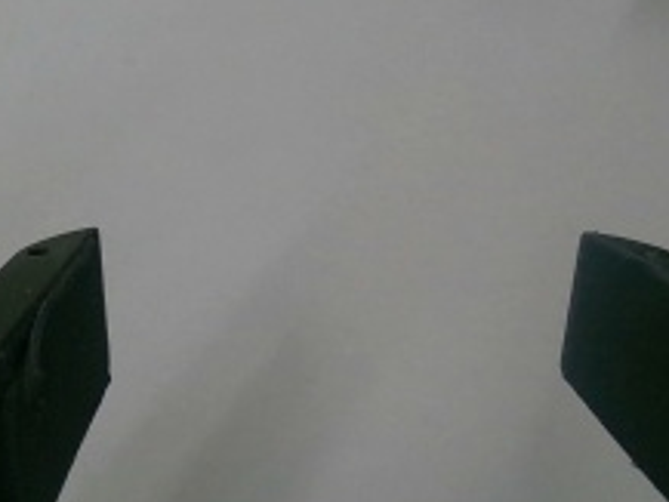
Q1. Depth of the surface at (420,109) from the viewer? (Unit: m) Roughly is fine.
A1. 0.22 m from the camera.

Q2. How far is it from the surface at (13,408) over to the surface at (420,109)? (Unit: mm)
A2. That's roughly 180 mm.

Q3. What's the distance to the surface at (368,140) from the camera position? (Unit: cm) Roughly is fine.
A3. The camera is 21 cm from the surface at (368,140).

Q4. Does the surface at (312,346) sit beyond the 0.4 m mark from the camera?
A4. No

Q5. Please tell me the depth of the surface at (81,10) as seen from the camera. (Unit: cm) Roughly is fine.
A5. 22 cm.

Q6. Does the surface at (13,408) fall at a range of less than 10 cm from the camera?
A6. Yes

